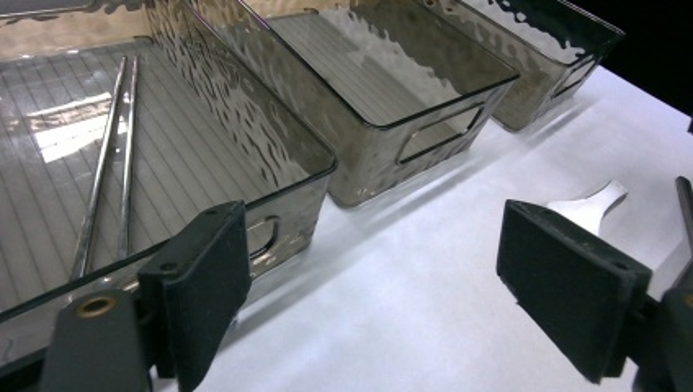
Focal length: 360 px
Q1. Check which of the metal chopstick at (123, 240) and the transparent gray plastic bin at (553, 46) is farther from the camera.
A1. Farther: the transparent gray plastic bin

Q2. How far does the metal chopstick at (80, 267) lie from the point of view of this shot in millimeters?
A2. Looks like 183mm.

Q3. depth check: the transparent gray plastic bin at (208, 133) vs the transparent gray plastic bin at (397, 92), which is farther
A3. It's the transparent gray plastic bin at (397, 92).

